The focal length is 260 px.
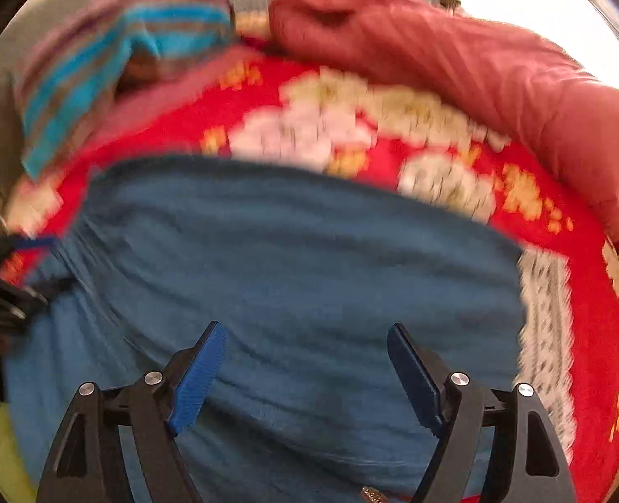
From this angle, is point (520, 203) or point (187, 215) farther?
point (520, 203)

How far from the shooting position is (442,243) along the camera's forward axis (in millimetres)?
170

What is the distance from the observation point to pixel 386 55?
0.347 metres

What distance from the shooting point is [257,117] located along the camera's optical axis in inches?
12.00

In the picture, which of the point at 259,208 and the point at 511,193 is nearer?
the point at 259,208

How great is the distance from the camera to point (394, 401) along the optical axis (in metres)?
0.112

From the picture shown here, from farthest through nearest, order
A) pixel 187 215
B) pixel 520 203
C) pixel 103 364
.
pixel 520 203, pixel 187 215, pixel 103 364

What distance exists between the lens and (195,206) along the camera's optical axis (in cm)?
18.5

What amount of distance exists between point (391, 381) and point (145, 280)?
161mm

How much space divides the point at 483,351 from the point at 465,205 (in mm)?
131

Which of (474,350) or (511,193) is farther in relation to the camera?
(511,193)

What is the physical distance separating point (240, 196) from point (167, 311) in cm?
10.2

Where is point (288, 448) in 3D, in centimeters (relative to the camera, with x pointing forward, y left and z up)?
(9.4, 1.0, -9.4)

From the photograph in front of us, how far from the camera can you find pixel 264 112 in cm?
31.2

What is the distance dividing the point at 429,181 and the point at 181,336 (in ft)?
0.769

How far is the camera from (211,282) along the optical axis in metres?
0.151

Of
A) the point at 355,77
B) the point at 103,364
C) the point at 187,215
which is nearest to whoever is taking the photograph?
the point at 103,364

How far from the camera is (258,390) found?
0.109 m

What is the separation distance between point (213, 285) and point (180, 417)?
99 millimetres

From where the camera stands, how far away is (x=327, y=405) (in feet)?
0.364

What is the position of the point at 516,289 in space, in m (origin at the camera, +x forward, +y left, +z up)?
(0.151, -0.165, -0.028)

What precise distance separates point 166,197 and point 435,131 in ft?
1.033

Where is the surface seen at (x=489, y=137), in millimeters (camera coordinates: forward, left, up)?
(270, -257, 165)
